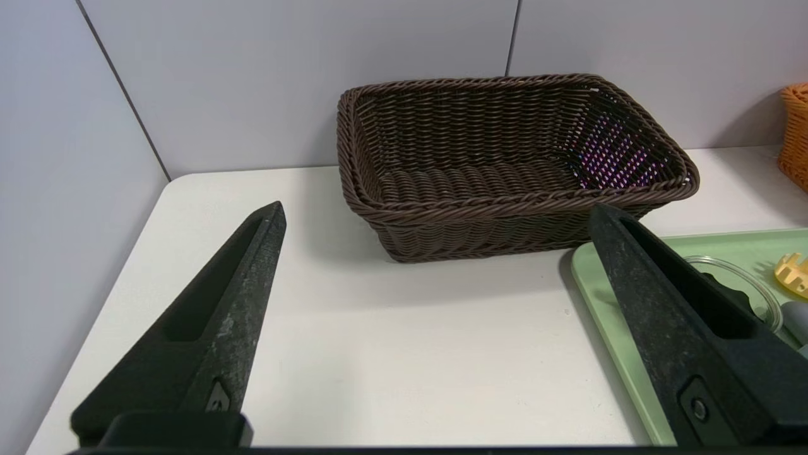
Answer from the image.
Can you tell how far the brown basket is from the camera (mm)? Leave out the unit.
487
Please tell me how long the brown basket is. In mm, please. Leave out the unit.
299
